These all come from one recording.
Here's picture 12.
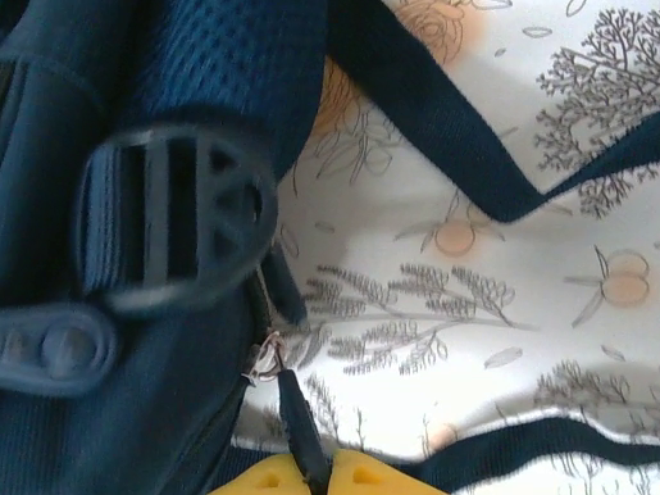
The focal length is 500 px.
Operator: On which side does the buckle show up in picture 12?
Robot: left
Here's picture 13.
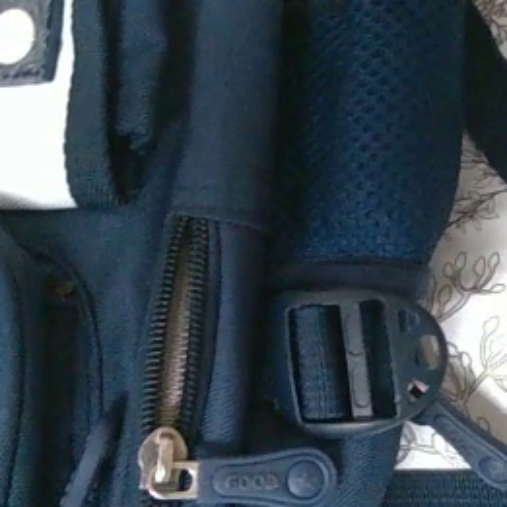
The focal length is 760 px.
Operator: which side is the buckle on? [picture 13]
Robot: right
